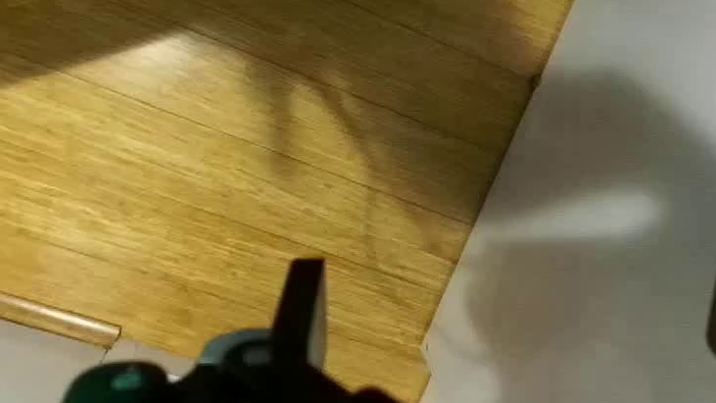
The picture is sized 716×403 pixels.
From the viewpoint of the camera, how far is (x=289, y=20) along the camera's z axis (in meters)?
1.175

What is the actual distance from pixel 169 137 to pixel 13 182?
255 mm

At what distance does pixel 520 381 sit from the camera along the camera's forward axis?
990mm

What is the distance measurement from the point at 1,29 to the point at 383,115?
23.90 inches

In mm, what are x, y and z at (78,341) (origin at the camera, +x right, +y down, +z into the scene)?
(-468, 236, 1220)

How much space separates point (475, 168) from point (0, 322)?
0.836m

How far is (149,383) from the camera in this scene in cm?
10.9

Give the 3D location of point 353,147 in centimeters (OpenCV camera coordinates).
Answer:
(-0.8, -9.2, 123.2)

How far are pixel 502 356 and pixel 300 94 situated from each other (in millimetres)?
533

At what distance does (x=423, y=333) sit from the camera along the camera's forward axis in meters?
1.321

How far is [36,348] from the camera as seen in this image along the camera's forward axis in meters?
1.150

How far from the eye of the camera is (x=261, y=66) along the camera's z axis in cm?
118.2

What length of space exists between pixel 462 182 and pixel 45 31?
2.356 feet

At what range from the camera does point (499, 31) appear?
48.27 inches

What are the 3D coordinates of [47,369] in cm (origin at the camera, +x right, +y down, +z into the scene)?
(-47.2, 25.6, 110.6)

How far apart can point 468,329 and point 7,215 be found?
0.782m

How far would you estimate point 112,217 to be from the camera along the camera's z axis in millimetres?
1200

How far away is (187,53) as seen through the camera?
116.1cm
